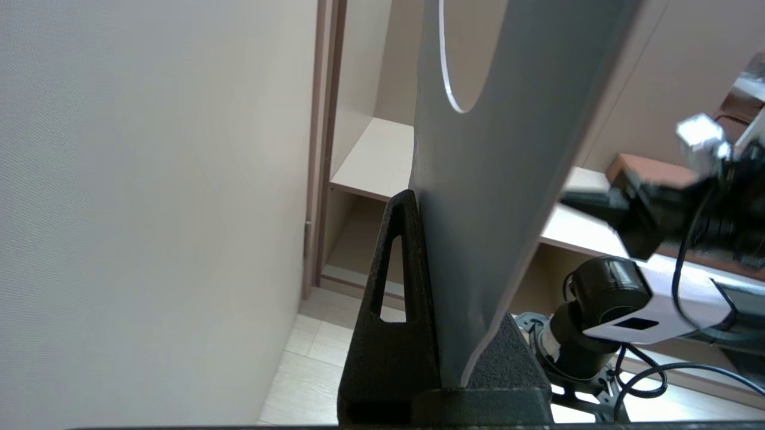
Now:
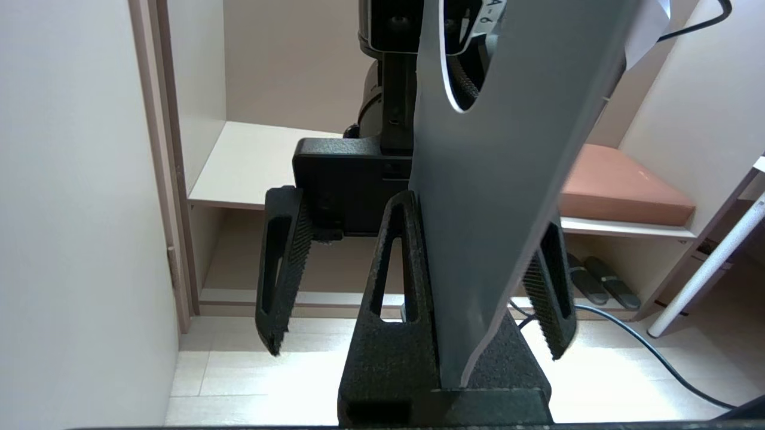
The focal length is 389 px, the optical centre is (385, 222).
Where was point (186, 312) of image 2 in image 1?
[310, 281]
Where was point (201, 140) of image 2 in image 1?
[350, 132]
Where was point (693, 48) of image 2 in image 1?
out of view
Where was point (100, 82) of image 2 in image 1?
[284, 74]
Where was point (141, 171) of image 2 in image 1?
[299, 152]
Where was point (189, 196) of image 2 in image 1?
[331, 179]
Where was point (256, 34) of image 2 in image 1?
[414, 39]
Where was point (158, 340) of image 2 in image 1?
[284, 299]
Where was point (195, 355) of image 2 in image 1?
[310, 320]
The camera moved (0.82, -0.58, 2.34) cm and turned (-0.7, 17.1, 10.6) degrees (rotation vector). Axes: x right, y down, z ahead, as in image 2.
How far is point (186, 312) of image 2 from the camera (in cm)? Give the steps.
In image 1: (310, 281)
Lens distortion: small
Without the rotation = (310, 281) rotated by (0.7, -17.1, -10.6) degrees = (193, 308)
Shift in x = 193 - 186 = 7 px, too small to triangulate
Estimated depth ≈ 104.7 cm
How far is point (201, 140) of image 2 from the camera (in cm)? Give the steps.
In image 1: (350, 132)
Lens distortion: small
Without the rotation = (350, 132) rotated by (0.7, -17.1, -10.6) degrees = (208, 139)
Shift in x = 208 - 201 = 7 px, too small to triangulate
Estimated depth ≈ 102.2 cm
